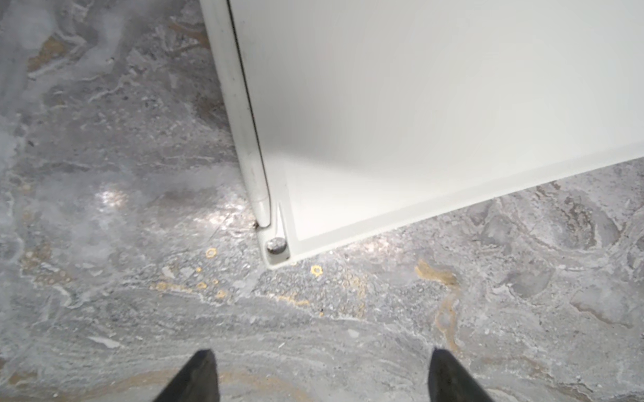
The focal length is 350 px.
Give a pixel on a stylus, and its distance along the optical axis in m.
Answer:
[232,55], 0.117 m

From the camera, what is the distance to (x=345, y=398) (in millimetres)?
194

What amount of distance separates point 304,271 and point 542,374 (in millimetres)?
181

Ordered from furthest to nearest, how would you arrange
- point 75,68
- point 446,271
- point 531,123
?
point 446,271 > point 531,123 > point 75,68

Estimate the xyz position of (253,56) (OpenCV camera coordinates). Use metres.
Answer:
(-0.023, -0.047, 0.118)

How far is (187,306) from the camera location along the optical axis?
151 mm

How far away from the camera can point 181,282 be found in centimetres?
14.6

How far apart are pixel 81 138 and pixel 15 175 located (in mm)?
24

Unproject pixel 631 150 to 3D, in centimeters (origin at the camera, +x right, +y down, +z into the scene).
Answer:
(15.7, -2.4, 17.4)

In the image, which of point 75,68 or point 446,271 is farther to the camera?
point 446,271

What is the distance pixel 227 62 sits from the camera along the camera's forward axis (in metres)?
0.117

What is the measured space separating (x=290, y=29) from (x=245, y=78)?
0.072ft

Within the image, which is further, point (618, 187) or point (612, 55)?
point (618, 187)

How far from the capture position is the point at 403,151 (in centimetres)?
14.3

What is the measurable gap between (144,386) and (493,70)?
19.5 centimetres

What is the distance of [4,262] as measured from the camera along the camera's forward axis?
0.417ft

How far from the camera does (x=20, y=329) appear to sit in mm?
138

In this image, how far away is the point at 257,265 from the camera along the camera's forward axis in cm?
15.1
